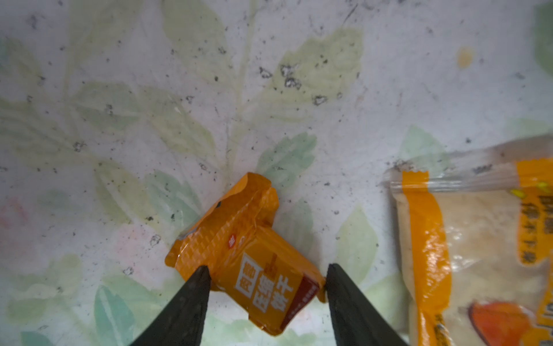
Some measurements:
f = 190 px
gripper-frame in-plane fingertip move to the small orange sachet seen at (262, 272) (centimetres; use signs: + is left and down): (0.3, -0.8)
